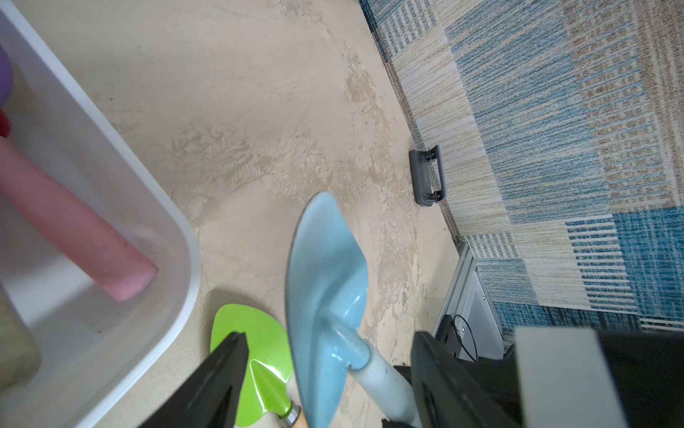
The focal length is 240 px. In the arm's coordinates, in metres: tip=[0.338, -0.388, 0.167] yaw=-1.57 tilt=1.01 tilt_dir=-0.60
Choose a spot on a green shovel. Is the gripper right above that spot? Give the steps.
Green shovel: pixel (269, 361)
Spot straight below the gripper: (217, 315)
Offset right in the picture ~ 0.050 m
Offset up in the picture ~ -0.039 m
Picture right, in the arm's axes = (cos(yaw), sin(yaw)) = (cos(-1.57), sin(-1.57)) = (0.001, -1.000)
Picture up, in the arm's axes = (-sin(yaw), cos(yaw)) = (1.000, 0.001)
Move = offset right * picture right + offset up * picture up = 0.050 * (0.001, -1.000) + (-0.039) * (1.000, 0.001) = (-0.039, -0.050) m
Goal = tip + move = (0.338, -0.388) + (-0.039, -0.050) = (0.299, -0.438) m
Distance to move = sqrt((-0.039)**2 + (-0.050)**2) = 0.063 m
Lined up (within 0.02 m)? 0.063 >= 0.02, so no
